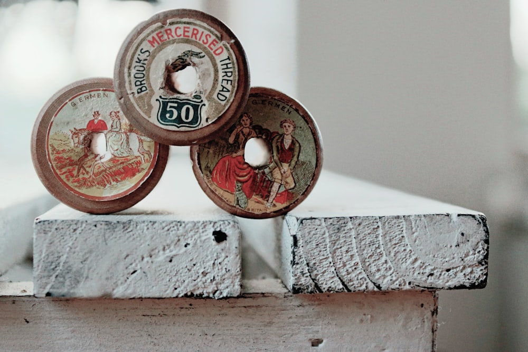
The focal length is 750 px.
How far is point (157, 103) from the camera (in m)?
0.184
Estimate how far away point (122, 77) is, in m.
0.182
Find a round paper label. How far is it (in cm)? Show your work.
Pixel: (262, 158)
Opposite edges: (216, 203), (307, 112)
Size in the image = sqrt((307 - 216)**2 + (203 - 112)**2) = 129 px
Physical size ~ 3.3 cm
Depth = focal length * physical size / size in the image = 750 * 3.3 / 129 = 19.2 cm
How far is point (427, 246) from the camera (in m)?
0.183
